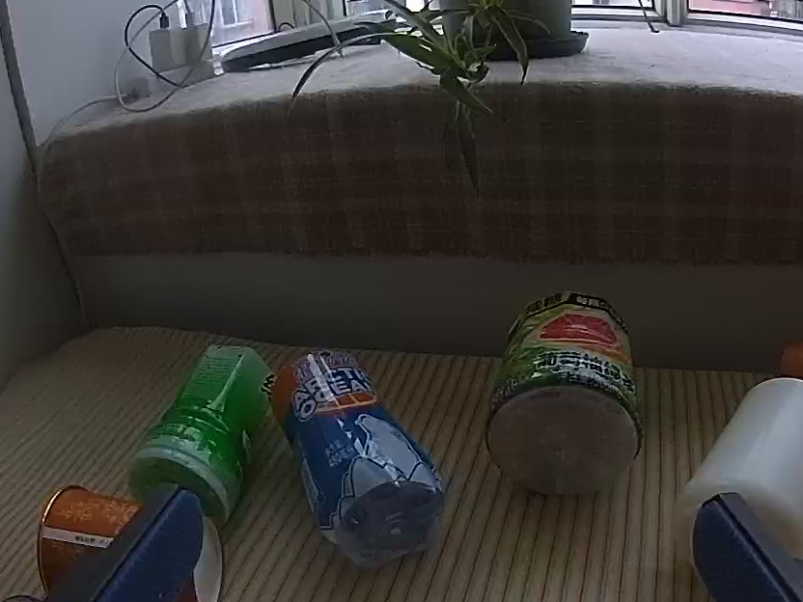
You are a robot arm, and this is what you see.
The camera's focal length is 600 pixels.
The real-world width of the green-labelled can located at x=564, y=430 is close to 7.5 cm.
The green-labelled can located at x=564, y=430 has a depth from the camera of 29.9 cm.
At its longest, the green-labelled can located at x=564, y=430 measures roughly 11.9 cm.
